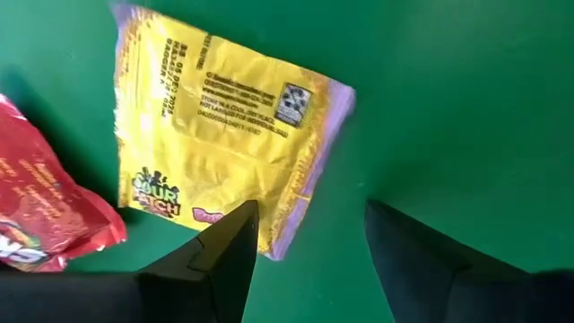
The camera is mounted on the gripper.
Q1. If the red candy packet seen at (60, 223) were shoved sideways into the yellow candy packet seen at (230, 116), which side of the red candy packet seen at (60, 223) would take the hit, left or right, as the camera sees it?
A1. Right

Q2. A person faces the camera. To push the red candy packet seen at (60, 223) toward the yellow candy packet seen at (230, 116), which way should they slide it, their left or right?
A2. Left

